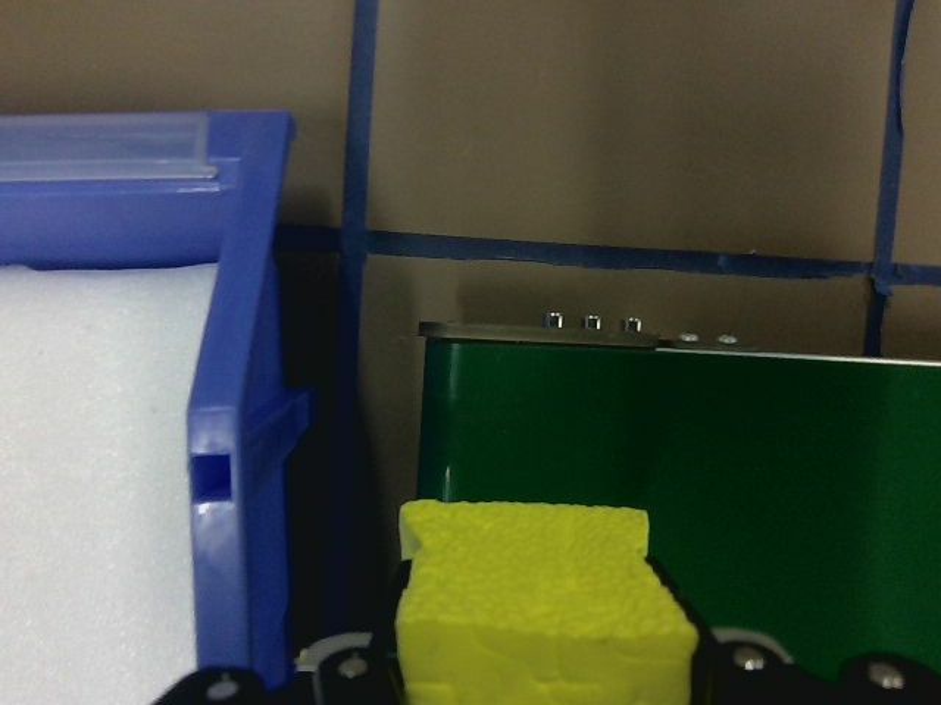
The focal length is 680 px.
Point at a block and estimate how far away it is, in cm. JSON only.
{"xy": [537, 594], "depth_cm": 12.6}
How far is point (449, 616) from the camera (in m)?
0.118
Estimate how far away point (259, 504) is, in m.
0.179
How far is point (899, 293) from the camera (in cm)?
31.6
